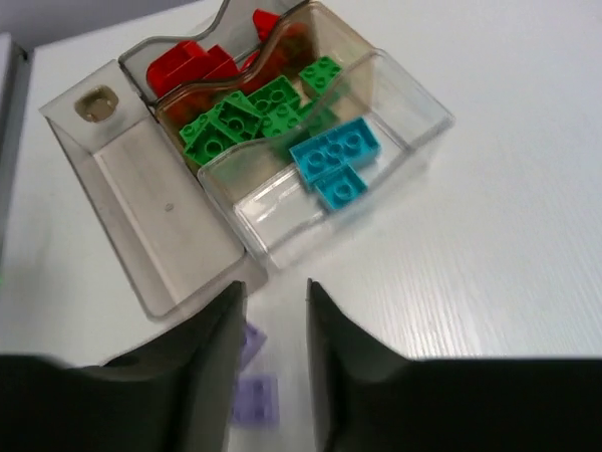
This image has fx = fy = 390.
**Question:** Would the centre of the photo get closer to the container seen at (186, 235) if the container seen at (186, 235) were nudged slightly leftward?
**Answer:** no

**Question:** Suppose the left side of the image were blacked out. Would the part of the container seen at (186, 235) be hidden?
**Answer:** yes

